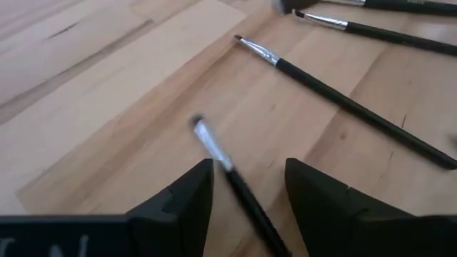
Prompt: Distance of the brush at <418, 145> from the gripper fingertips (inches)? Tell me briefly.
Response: About 3.4 inches from the brush at <418, 145>.

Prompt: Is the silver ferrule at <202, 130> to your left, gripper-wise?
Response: Yes

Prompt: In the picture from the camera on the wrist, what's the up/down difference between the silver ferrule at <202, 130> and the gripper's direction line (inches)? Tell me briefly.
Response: Approximately 0.5 inches up.

